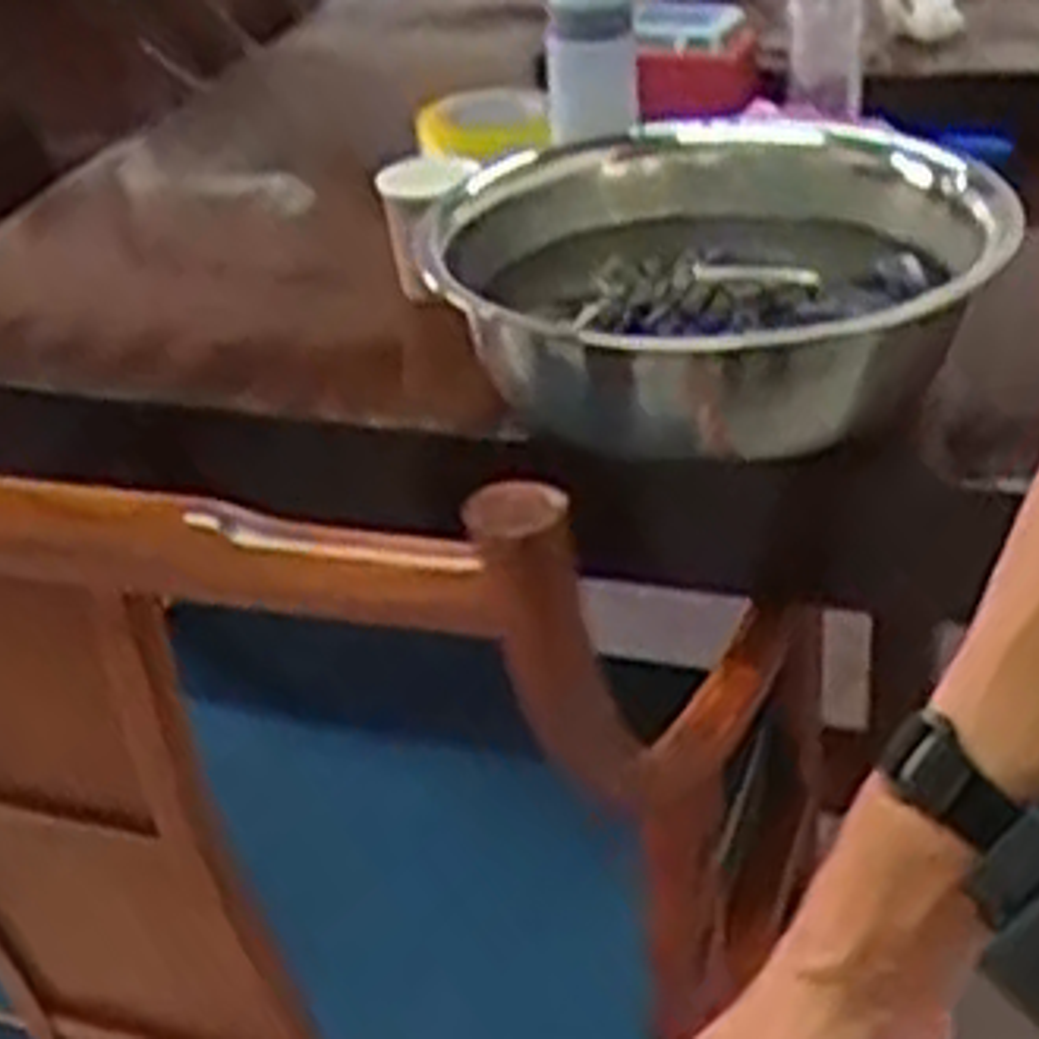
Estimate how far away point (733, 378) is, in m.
1.060
